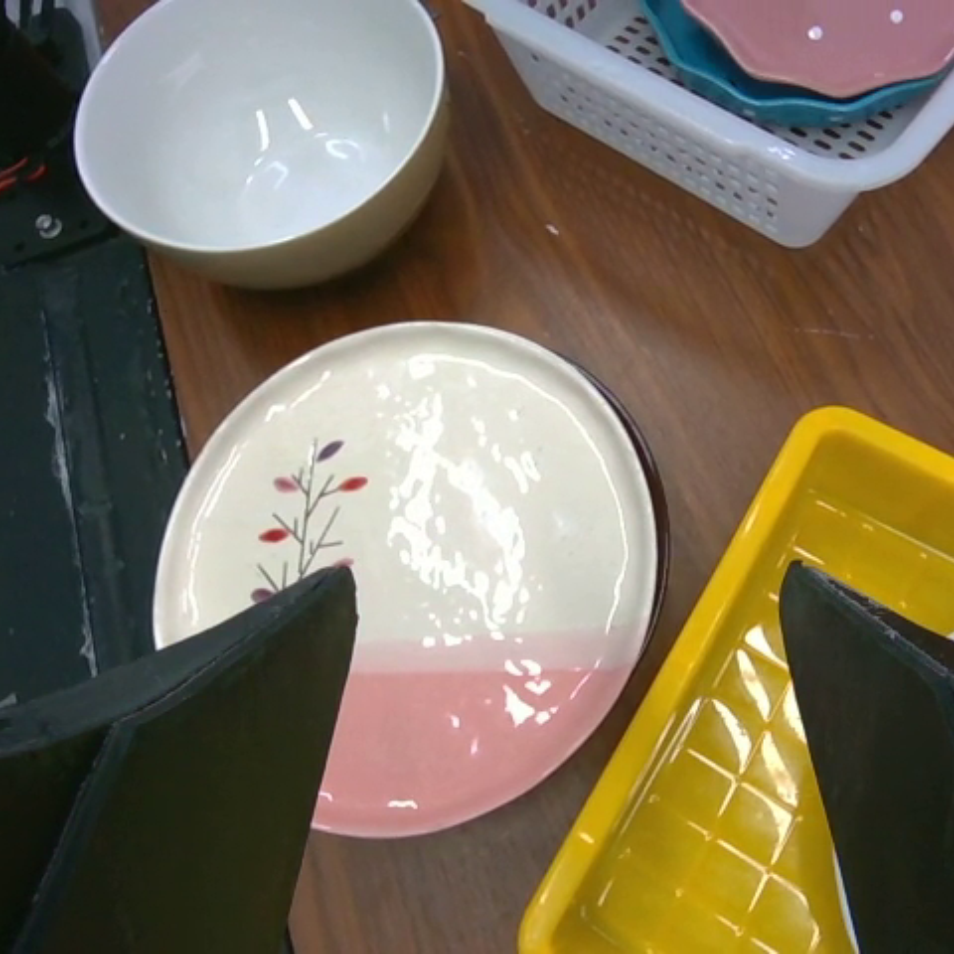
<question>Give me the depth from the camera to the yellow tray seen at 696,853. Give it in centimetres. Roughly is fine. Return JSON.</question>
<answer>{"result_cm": 32}</answer>
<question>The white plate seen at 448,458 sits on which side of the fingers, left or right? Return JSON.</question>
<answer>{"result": "left"}</answer>
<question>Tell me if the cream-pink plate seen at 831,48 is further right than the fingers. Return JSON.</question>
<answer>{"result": true}</answer>
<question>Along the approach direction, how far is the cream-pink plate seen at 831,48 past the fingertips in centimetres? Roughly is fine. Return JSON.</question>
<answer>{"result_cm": 37}</answer>
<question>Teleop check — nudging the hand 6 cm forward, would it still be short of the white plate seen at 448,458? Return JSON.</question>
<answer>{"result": true}</answer>
